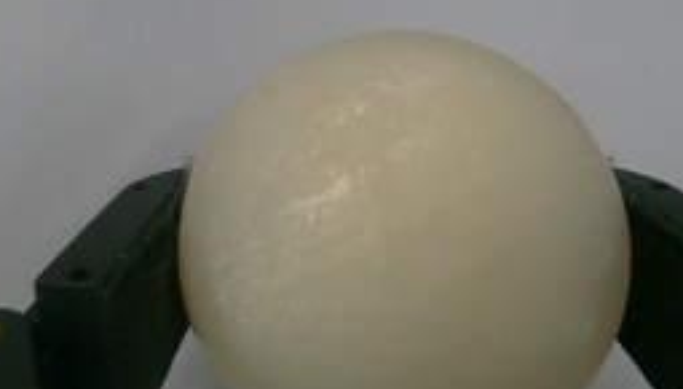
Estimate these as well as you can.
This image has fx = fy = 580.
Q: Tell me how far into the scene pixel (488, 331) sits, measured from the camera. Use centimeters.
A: Somewhere near 7.1 centimeters.
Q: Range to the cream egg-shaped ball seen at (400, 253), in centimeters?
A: Around 7.1 centimeters.
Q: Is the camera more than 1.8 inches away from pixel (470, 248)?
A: Yes
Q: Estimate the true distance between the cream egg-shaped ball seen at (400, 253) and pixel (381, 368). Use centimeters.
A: My estimate is 1.4 centimeters.
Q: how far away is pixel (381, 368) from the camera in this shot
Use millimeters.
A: It's roughly 70 millimeters from the lens.
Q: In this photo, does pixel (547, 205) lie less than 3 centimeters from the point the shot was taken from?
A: No
